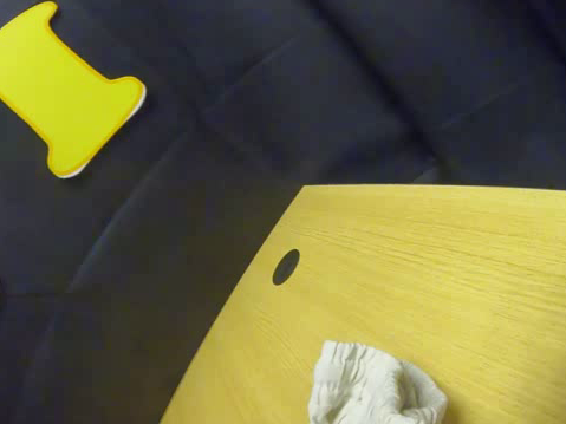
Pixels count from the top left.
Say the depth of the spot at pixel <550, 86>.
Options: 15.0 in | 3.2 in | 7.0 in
15.0 in
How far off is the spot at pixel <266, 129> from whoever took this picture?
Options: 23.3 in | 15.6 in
23.3 in
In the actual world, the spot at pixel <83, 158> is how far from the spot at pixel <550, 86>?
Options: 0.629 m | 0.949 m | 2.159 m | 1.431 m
0.629 m
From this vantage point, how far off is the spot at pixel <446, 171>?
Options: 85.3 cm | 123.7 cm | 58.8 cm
58.8 cm
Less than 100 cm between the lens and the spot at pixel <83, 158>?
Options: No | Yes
Yes
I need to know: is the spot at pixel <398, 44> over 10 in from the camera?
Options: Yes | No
Yes
